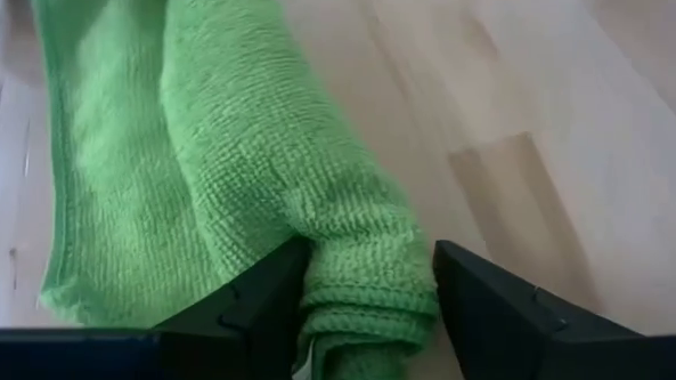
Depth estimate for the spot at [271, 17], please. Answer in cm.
12.0 cm
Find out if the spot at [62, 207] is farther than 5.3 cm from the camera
Yes
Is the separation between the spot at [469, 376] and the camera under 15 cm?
Yes
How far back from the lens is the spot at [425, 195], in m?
0.124 m
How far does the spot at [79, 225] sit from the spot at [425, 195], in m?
0.114 m
